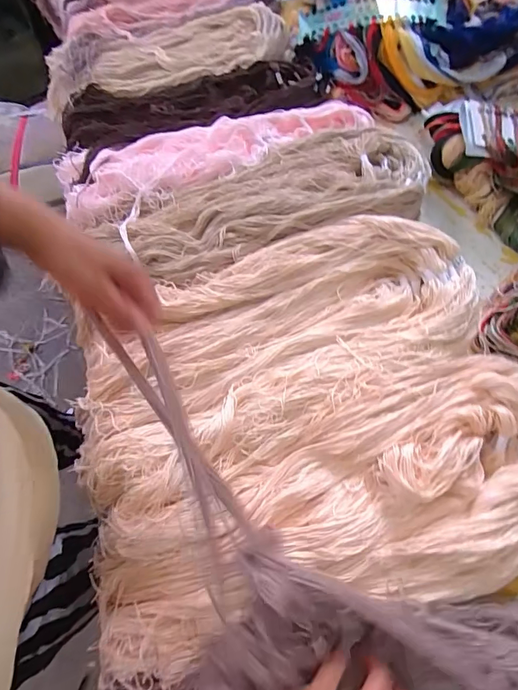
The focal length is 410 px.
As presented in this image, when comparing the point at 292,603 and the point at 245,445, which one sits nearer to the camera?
the point at 292,603

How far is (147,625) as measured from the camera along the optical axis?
0.42 m

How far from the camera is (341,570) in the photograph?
0.42m

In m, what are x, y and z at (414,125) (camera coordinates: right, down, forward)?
(0.275, -0.389, 0.672)

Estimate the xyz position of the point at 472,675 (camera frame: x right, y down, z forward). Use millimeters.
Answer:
(192, 294, 370)

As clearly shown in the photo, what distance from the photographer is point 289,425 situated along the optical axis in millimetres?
470

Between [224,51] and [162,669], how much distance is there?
0.89 metres

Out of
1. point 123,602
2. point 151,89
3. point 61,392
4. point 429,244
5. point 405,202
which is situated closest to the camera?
point 123,602

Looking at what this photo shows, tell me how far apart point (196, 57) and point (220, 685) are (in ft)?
2.90

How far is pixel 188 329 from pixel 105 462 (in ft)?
0.57

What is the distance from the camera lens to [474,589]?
1.338 ft

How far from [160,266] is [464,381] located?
39.7cm

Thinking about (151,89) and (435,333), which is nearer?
(435,333)

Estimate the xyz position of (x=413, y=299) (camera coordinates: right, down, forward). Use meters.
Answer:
(0.196, -0.059, 0.498)

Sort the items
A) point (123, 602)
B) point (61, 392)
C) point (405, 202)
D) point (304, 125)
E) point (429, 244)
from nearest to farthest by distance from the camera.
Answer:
point (123, 602) < point (429, 244) < point (405, 202) < point (304, 125) < point (61, 392)

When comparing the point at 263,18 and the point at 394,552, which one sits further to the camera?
the point at 263,18

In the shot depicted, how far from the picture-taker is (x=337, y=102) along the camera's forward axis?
64.5 centimetres

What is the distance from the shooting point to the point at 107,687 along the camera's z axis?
43.7 centimetres

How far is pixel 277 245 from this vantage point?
529 millimetres

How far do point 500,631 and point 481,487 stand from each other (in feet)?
0.43

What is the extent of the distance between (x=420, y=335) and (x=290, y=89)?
47.4 cm

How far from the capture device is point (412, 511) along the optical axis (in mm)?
429

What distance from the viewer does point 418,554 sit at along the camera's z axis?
0.42 m
